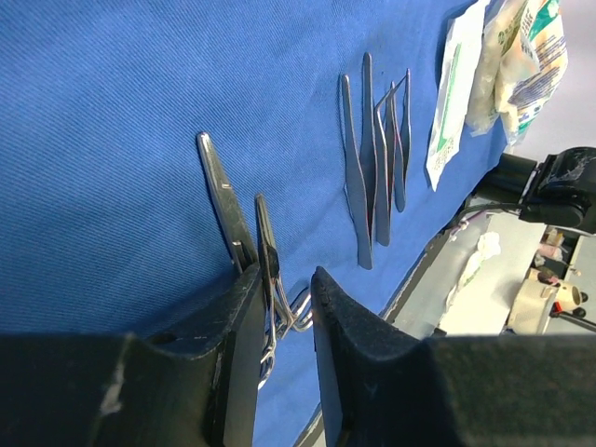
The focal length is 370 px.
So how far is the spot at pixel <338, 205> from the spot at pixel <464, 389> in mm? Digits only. 161
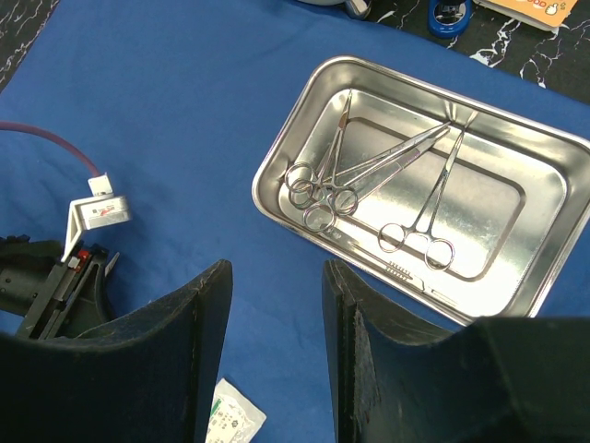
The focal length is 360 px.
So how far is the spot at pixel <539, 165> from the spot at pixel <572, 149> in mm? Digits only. 35
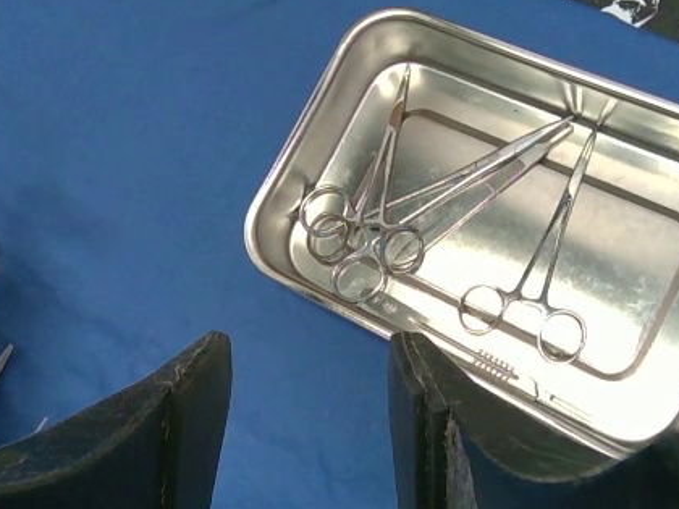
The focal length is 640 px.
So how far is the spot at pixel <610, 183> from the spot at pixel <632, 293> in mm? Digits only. 59
